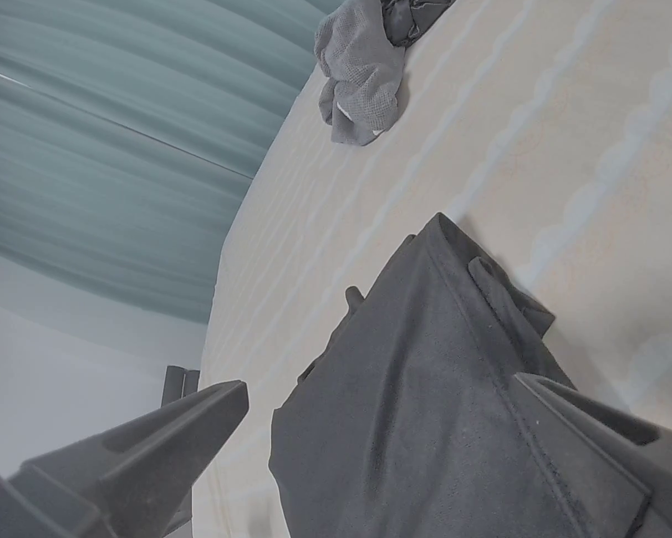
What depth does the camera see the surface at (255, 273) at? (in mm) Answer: about 677 millimeters
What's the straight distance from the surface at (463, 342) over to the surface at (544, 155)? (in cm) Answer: about 12.1 centimeters
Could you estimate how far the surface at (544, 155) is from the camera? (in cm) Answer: about 13.6 centimeters
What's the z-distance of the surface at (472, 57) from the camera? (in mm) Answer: about 208 millimeters
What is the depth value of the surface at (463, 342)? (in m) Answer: about 0.144 meters
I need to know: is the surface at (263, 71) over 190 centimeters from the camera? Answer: no
